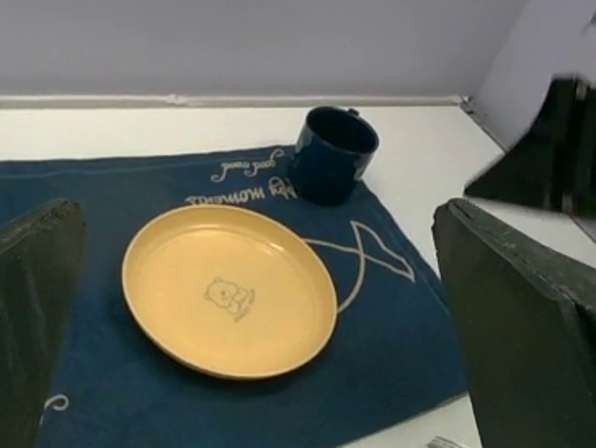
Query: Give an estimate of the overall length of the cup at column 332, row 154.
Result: I'd guess 12.1 centimetres.
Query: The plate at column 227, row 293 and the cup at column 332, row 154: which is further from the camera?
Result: The cup, I'd say.
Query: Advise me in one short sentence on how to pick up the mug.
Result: Grip it gently by the rim or around its sides, keeping it upright in case there is something inside.
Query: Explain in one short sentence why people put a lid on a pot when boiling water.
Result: A lid traps heat and steam, so the water boils faster.
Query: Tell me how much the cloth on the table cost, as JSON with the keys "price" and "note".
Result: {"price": null, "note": "The photo can't show what the cloth cost."}
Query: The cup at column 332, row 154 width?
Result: Best guess: 8.2 centimetres.
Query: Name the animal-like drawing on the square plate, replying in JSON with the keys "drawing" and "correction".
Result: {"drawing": "a small bear-like character", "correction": "the plate is round, not square"}
